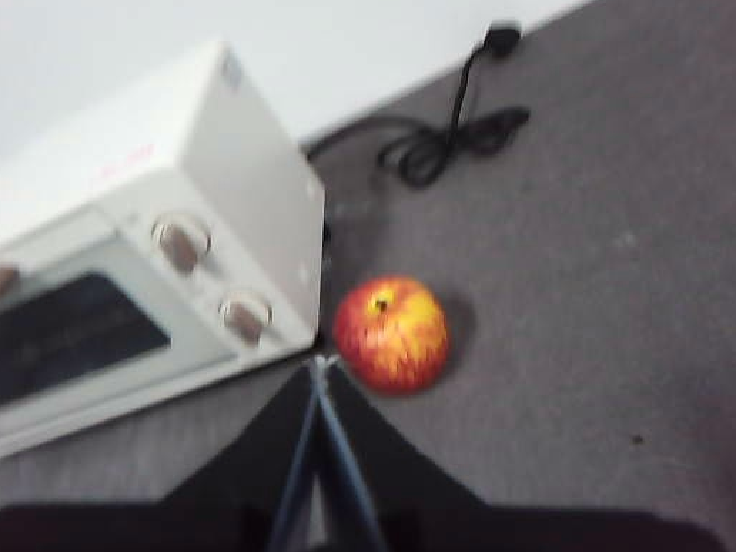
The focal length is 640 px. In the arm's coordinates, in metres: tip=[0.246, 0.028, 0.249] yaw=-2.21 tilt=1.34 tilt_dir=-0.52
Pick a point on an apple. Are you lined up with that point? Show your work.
Apple: pixel (390, 321)
Where the gripper would land, going straight down: below the image
Error right in the image ≈ -0.032 m
Error up in the image ≈ 0.208 m
Image right, in the arm's axes = (cos(yaw), sin(yaw)) = (cos(-2.21), sin(-2.21)) = (-0.597, -0.803)
Image up, in the arm's axes = (-sin(yaw), cos(yaw)) = (0.803, -0.597)
Move = error right · image right + error up · image up = -0.032 · (-0.597, -0.803) + 0.208 · (0.803, -0.597) = (0.186, -0.098) m
New position = tip + move = (0.246, 0.028) + (0.186, -0.098) = (0.432, -0.070) m
Distance to move = √(0.186² + (-0.098)²) = 0.210 m
Lined up (within 0.02 m)? 0.210 ≥ 0.02, so no
